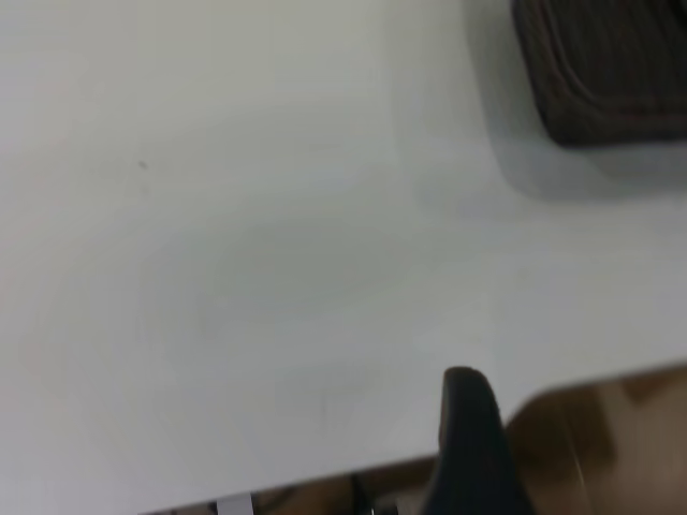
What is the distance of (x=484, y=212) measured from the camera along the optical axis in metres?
0.46

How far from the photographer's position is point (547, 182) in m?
0.47

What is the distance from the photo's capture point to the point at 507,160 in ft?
1.55

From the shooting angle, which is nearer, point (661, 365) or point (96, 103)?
point (661, 365)

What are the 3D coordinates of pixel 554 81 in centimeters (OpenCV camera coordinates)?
(11.8, -10.7, 38.5)

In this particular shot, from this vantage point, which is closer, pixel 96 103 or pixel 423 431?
pixel 423 431

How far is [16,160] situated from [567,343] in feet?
1.31

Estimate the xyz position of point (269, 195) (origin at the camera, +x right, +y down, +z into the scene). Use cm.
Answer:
(-5.7, -4.9, 46.1)

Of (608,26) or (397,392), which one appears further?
(608,26)

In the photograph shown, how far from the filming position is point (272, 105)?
1.594ft

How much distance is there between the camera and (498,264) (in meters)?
0.45

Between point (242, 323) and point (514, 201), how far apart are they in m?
0.21

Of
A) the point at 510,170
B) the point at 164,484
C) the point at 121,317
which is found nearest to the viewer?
the point at 164,484

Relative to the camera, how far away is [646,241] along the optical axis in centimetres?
45.2

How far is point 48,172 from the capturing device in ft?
1.53

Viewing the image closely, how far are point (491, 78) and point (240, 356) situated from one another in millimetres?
275

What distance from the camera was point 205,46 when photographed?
0.50m

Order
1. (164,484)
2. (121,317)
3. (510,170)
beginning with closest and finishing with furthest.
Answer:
(164,484), (121,317), (510,170)

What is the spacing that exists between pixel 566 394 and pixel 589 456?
95.5cm

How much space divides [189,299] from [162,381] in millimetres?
55

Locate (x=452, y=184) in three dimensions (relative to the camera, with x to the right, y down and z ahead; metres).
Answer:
(0.072, -0.058, 0.465)

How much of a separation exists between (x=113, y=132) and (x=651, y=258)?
1.265 feet

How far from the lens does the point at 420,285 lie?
440 mm
